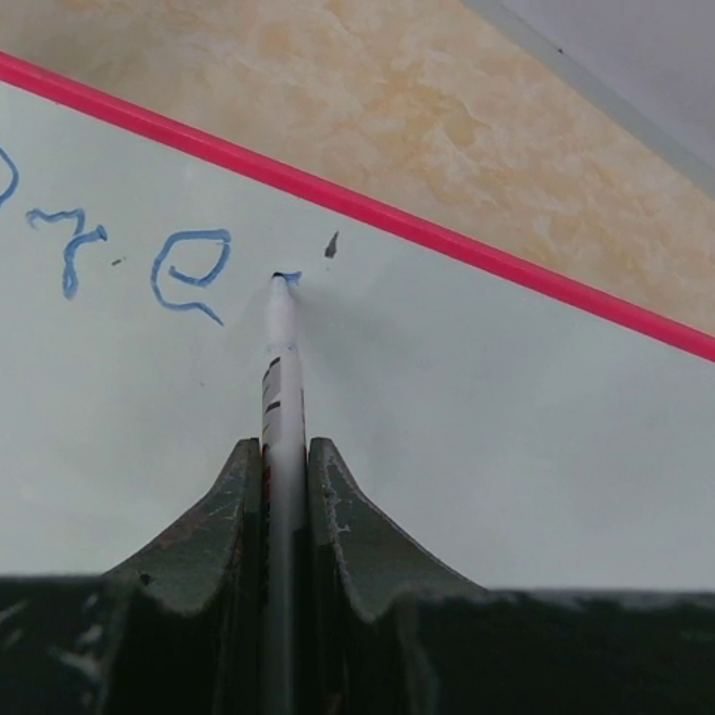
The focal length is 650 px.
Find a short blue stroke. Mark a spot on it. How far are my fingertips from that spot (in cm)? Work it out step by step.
Where the fingertips would meet: pixel (291, 451), depth ≈ 14.9 cm
Short blue stroke: pixel (213, 237), depth ≈ 17.7 cm
Forward = object depth − fingertip depth = 17.7 − 14.9 = 2.8 cm
Right of the fingertips ≈ -2.2 cm
Down from the fingertips ≈ -5.5 cm
Distance = √(forward² + right² + down²) = √(2.8² + (-2.2)² + (-5.5)²) = 6.6 cm
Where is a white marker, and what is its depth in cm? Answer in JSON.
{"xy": [283, 453], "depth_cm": 12.2}
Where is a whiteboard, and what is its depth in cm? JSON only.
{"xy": [595, 453], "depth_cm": 20.5}
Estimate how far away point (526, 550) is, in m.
0.235
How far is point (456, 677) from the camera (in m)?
0.030
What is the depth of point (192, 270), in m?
0.183
